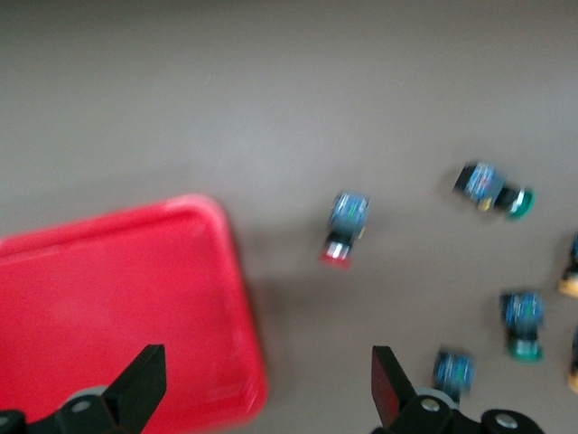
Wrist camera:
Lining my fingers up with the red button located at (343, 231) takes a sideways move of 6.8 centimeters to the right.
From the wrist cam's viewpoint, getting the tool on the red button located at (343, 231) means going up.
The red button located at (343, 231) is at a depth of 39.4 centimeters.
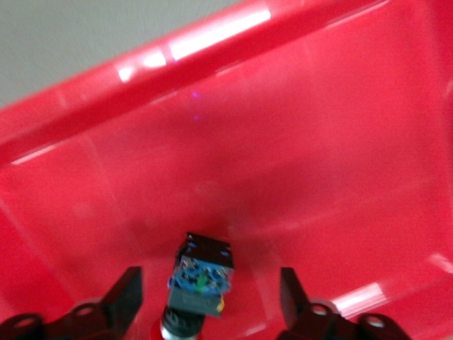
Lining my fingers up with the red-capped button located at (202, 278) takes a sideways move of 0.6 centimeters to the left.
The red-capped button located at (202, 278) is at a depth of 16.7 centimeters.
